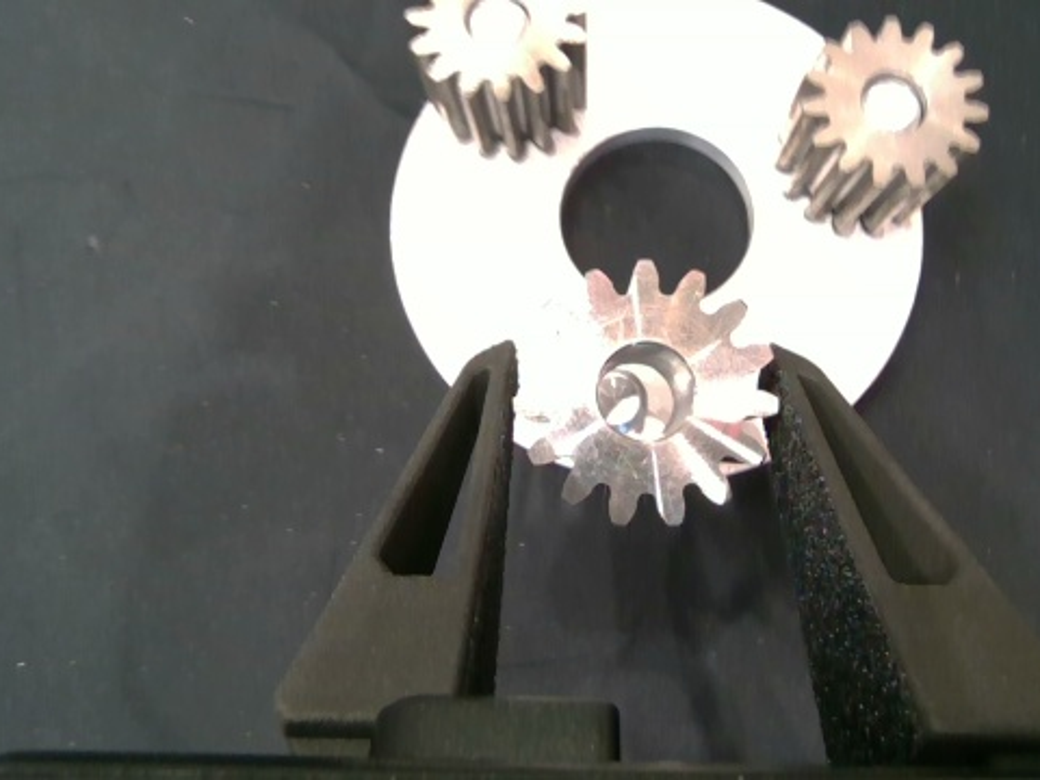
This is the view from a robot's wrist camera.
In this image, the depth of the gear at (878, 139) is roughly 16 cm.
In this image, the depth of the white disc is roughly 20 cm.
The gear at (878, 139) is approximately 4 cm in width.
